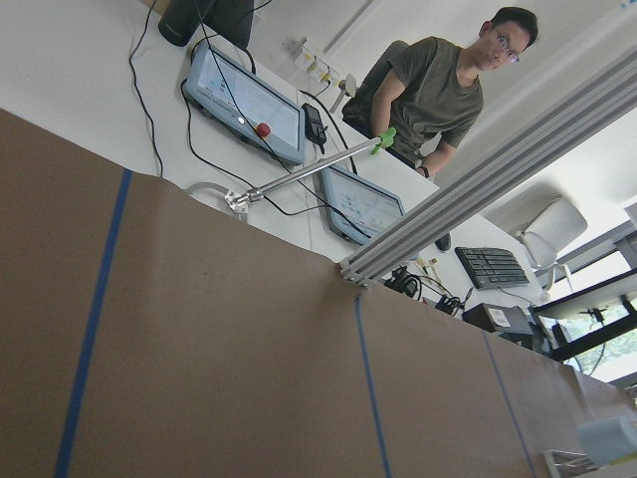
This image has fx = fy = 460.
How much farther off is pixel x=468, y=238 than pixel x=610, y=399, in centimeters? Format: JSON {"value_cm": 25.7}
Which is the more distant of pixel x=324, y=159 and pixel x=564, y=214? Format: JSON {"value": "pixel x=564, y=214"}
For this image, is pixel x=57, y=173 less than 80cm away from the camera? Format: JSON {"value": true}
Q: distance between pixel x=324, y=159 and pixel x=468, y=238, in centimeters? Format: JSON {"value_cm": 71.4}
